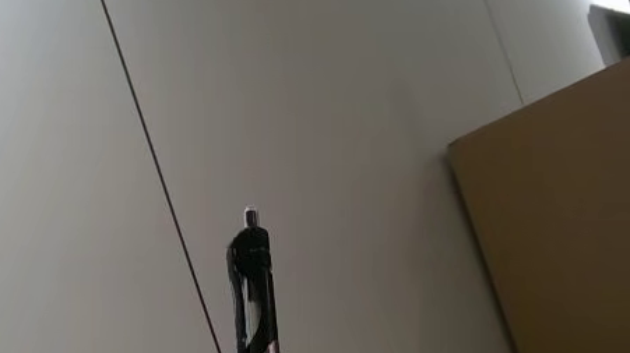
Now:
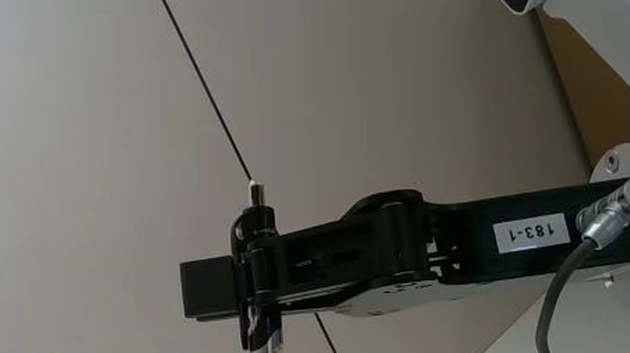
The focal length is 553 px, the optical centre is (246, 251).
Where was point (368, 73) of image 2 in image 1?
[327, 252]
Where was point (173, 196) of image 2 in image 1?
[139, 343]
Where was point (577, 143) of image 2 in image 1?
[506, 335]
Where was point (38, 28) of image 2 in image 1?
[43, 175]
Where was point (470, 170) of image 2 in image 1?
[412, 350]
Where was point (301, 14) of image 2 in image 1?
[274, 194]
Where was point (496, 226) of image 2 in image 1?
moved
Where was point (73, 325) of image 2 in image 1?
out of view
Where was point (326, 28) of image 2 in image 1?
[294, 209]
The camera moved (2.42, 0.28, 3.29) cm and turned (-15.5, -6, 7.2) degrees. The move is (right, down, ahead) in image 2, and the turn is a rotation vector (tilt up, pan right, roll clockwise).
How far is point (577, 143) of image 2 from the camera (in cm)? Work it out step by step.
Match in image 1: (506, 335)
Lens distortion: small
With the camera's turn undone = (506, 335) rotated by (15.5, 6, -7.2) degrees = (581, 146)
Parallax in x = 581 − 577 = 4 px, too small to triangulate
Depth ≈ 88.3 cm
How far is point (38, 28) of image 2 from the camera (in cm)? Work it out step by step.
Match in image 1: (43, 175)
Lens distortion: small
With the camera's turn undone = (43, 175) rotated by (15.5, 6, -7.2) degrees = (77, 43)
Parallax in x = 77 − 38 = 39 px
Pixels from centre = 77 − 246 = -169 px
Depth = (focal length × move right − pixels from centre × move ahead) ÷ parallax = (553 × 2.42 − (-169) × 3.29) ÷ 39 = (1338.26 − (-556.01)) ÷ 39 = 1894.27 ÷ 39 = 48.6 cm
